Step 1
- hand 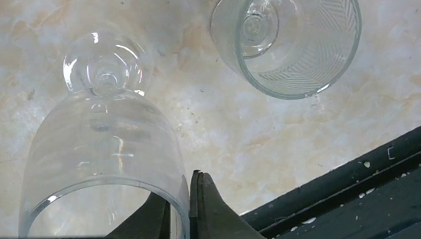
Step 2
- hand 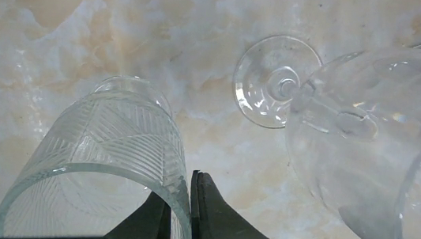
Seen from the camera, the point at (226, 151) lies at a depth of 269 millimeters.
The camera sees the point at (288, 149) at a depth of 269 millimeters.
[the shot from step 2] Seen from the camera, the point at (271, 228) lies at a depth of 293 millimeters.
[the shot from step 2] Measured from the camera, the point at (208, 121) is 260 millimeters away.
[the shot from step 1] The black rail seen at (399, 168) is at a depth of 359 millimeters.
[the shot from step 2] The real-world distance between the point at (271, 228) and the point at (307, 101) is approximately 116 millimeters.
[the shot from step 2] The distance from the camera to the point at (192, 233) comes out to 116 millimeters.
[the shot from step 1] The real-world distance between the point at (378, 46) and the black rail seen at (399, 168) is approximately 131 millimeters.
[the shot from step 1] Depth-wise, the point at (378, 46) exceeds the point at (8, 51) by 49 millimeters.
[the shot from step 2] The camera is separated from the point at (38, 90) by 237 millimeters.
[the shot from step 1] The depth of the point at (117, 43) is 276 millimeters.
